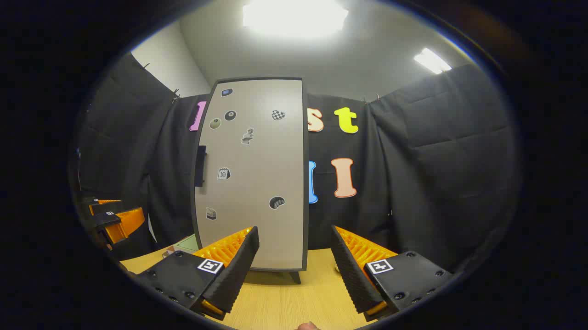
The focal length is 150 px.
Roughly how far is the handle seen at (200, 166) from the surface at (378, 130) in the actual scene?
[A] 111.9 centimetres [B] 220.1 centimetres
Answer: A
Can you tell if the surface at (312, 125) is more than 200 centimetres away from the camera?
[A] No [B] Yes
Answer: A
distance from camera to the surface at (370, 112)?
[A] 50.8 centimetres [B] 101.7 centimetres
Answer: B
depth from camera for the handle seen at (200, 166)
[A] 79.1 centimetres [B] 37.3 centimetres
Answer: B
